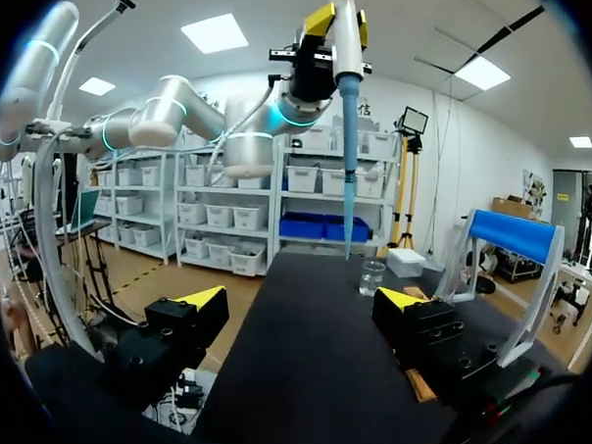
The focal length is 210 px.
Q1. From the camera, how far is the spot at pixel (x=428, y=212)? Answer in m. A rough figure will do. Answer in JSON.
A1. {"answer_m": 2.3}

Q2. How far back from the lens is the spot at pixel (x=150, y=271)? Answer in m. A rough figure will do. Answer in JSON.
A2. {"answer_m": 2.0}

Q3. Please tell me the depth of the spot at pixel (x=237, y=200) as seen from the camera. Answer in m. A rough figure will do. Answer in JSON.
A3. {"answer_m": 2.5}

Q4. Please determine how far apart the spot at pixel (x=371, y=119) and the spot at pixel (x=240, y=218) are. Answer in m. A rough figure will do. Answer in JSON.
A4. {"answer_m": 2.0}

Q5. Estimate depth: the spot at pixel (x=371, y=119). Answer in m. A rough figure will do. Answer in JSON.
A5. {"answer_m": 2.2}

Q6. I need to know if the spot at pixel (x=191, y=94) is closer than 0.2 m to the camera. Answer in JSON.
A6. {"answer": false}

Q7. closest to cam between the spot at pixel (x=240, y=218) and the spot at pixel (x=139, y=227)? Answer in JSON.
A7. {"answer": "spot at pixel (x=240, y=218)"}

